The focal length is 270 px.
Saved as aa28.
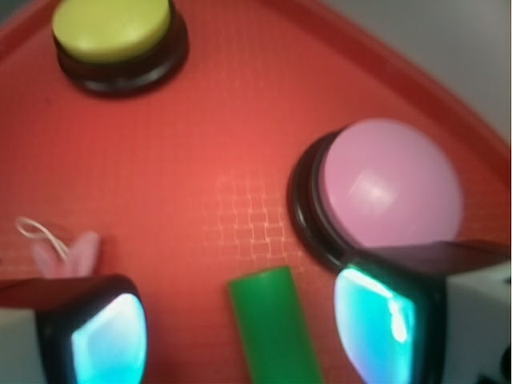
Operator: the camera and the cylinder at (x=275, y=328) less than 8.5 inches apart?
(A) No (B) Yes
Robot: (B)
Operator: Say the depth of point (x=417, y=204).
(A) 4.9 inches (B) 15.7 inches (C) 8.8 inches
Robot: (A)
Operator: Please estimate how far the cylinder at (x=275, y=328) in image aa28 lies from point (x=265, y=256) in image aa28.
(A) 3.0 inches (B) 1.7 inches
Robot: (B)
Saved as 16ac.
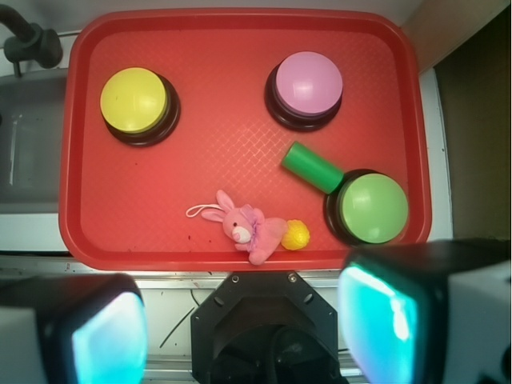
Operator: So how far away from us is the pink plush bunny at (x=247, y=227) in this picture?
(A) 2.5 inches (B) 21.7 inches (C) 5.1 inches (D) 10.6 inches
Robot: (D)
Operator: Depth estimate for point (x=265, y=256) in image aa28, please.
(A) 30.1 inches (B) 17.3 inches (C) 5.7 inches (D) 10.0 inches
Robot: (C)
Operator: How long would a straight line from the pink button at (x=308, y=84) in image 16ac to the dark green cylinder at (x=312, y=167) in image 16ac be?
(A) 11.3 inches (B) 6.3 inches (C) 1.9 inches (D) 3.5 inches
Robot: (D)
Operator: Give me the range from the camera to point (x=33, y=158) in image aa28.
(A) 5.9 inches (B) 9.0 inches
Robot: (A)
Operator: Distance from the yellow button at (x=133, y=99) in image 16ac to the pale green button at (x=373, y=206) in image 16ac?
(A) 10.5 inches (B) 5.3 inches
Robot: (A)
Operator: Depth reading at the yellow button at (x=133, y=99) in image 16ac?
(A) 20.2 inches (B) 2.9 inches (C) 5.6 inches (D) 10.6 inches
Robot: (D)
